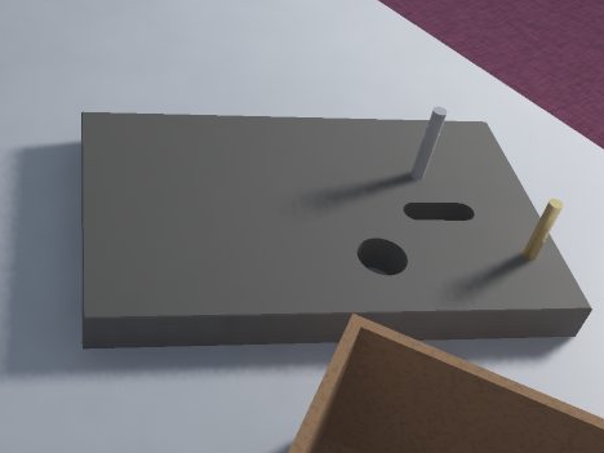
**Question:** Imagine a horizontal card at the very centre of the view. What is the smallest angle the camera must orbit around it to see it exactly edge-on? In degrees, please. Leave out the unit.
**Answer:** 42

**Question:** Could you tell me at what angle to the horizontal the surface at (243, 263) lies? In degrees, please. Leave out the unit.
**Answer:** 0

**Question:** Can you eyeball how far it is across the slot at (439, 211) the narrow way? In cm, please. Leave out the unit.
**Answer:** 1

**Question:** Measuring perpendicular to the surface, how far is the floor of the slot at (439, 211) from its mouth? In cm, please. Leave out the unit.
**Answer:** 1

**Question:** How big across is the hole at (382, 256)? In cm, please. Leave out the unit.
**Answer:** 2

